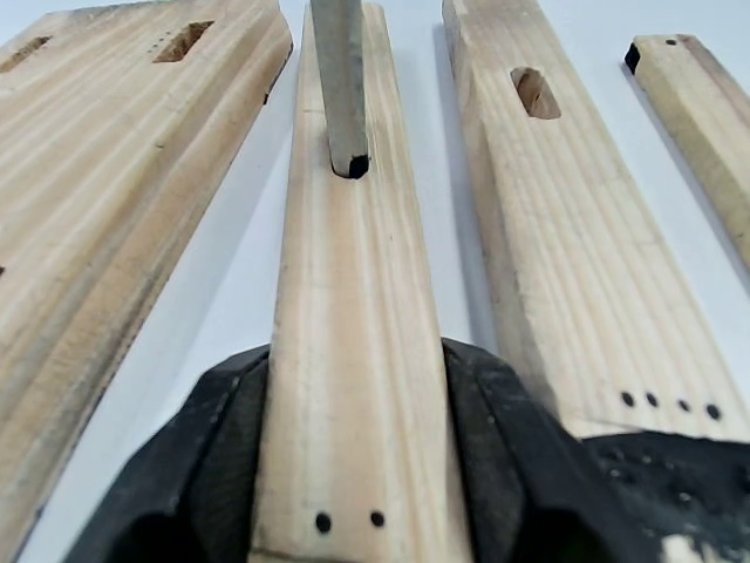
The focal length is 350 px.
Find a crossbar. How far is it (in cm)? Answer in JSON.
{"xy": [339, 83], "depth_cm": 9.1}
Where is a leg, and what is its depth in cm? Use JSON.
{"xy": [350, 351], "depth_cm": 8.7}
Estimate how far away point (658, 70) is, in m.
0.16
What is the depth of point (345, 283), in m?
0.10
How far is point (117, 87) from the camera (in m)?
0.15
